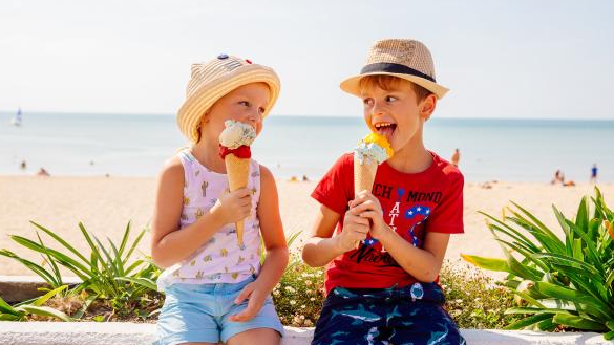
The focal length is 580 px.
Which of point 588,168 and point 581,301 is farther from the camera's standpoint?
point 588,168

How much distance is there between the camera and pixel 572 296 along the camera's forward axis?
3050 millimetres

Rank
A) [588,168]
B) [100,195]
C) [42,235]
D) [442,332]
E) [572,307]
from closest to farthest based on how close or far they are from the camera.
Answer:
[442,332], [572,307], [42,235], [100,195], [588,168]

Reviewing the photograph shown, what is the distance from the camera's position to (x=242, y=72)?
2.64 m

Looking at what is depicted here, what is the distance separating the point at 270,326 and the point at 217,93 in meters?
1.07

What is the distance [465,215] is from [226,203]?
1236 cm

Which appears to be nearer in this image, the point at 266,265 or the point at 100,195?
the point at 266,265

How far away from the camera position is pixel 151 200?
57.6ft

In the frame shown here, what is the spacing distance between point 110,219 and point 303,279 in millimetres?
11362

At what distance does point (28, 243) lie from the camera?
357cm

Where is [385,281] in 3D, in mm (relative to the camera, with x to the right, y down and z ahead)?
(380, 527, 2799)

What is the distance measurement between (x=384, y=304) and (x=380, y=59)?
119cm

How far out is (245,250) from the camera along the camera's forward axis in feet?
9.04

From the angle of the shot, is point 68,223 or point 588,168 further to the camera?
point 588,168

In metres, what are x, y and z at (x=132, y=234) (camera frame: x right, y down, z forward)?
(-3.57, 1.27, 11.86)

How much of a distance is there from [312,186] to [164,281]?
1804cm

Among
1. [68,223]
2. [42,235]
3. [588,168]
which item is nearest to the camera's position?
[42,235]

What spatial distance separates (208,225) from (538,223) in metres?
2.19

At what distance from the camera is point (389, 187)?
2.88 meters

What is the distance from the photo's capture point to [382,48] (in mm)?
2895

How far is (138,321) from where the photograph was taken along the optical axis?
3354mm

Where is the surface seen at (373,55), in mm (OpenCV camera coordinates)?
(332, -591, 2903)

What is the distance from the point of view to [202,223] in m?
2.46
